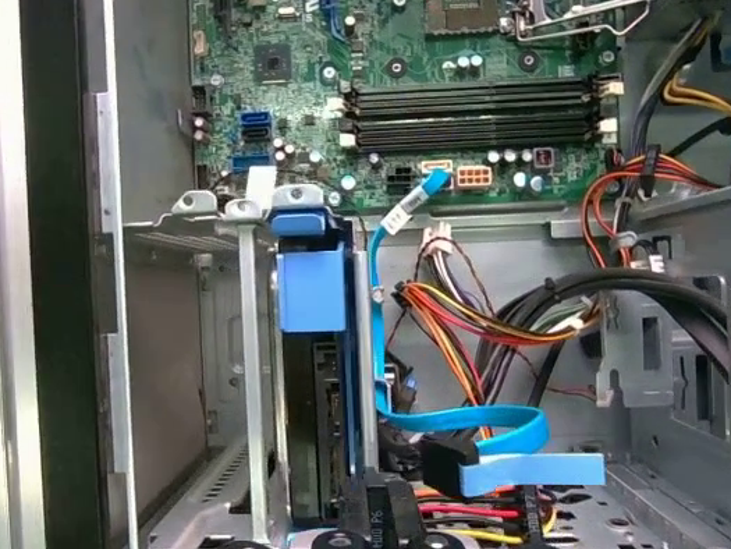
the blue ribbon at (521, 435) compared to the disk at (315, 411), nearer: The blue ribbon
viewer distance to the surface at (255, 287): 18.3 centimetres
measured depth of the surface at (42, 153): 16.4 centimetres
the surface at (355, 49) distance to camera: 32.1 centimetres
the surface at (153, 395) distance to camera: 24.4 centimetres
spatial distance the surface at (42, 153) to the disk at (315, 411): 11.8 centimetres
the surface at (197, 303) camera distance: 32.6 centimetres
